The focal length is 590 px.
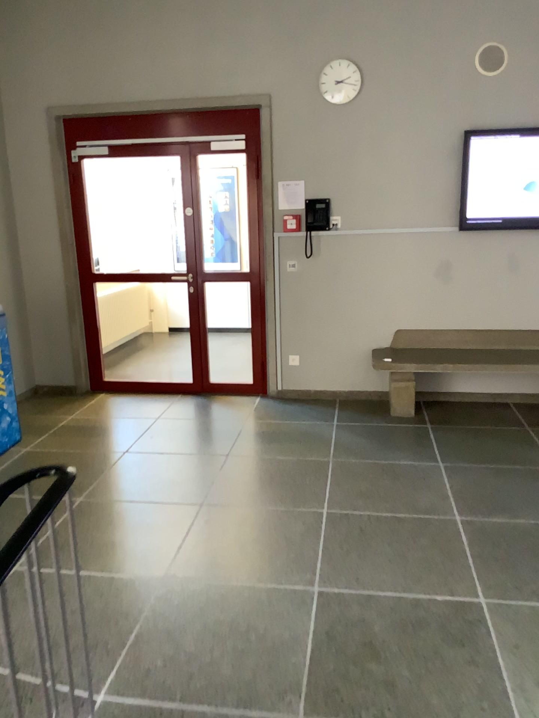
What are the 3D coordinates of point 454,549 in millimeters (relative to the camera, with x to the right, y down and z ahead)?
(888, 947, 2814)

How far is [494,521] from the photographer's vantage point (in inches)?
120

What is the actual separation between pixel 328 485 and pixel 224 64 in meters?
3.34

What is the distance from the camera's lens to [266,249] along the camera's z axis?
4.89 m

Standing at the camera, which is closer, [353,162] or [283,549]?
[283,549]

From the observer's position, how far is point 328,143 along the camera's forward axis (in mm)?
4648

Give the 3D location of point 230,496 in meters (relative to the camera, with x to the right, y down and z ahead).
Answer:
(-0.22, 0.83, 3.39)

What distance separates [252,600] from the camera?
2.49 metres

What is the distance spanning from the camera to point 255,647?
2211 millimetres

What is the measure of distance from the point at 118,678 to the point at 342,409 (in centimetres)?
302

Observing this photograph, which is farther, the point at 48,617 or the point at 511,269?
the point at 511,269

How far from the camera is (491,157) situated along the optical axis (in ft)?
14.6

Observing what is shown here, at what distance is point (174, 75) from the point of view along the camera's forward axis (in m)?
4.75

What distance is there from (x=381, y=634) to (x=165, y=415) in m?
2.82

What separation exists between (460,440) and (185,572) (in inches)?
89.4

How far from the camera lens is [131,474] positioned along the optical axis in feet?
12.1

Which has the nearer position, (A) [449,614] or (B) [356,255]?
(A) [449,614]

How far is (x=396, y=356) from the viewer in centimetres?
477

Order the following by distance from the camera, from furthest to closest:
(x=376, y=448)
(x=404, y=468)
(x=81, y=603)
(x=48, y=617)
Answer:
(x=376, y=448) > (x=404, y=468) > (x=81, y=603) > (x=48, y=617)

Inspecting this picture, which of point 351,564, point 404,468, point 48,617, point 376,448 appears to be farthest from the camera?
point 376,448

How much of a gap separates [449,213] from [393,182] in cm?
50

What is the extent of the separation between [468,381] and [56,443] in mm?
3121

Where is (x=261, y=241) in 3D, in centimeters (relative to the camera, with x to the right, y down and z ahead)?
(-6, -91, 489)
